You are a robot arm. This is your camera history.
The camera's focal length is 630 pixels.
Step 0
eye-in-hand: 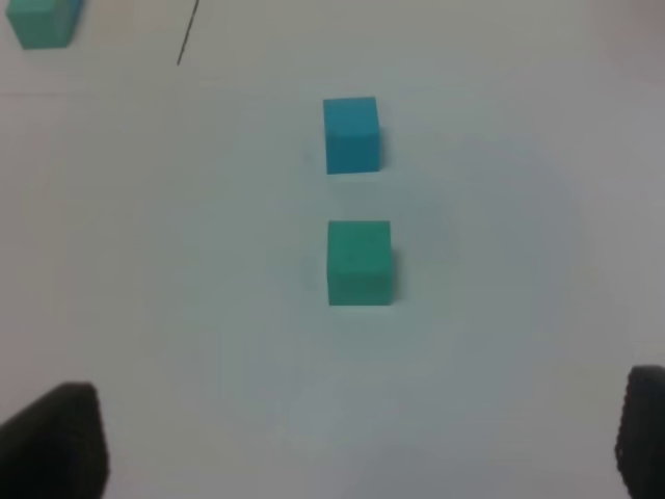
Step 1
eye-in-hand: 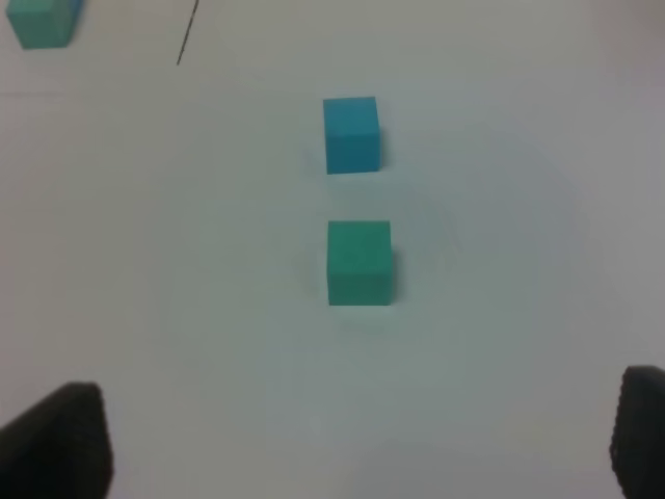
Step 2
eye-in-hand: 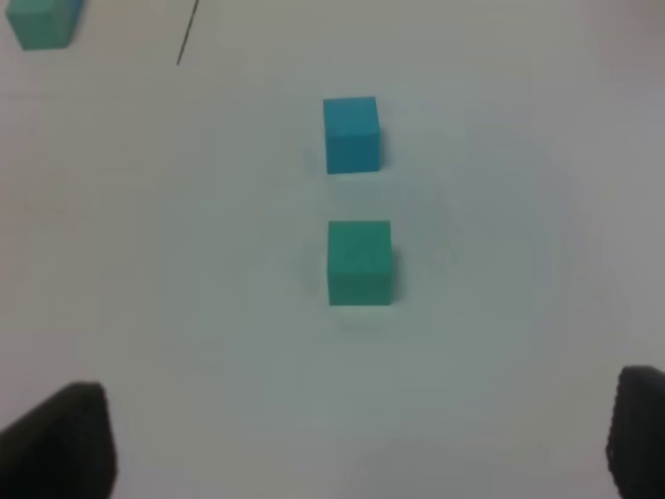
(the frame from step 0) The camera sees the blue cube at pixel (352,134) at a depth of 45.6 centimeters.
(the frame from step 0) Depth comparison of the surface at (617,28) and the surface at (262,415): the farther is the surface at (617,28).
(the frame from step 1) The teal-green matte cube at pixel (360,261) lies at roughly 39.0 centimeters from the camera.
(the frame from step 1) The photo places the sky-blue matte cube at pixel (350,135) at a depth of 45.6 centimeters.
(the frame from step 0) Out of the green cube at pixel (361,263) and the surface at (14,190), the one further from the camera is the surface at (14,190).
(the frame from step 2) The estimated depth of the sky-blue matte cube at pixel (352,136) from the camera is 45.7 centimeters.
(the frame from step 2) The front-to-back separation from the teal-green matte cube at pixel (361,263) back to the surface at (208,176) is 9.6 centimeters.
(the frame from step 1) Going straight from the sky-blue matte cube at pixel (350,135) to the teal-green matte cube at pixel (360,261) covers 11.1 centimeters.
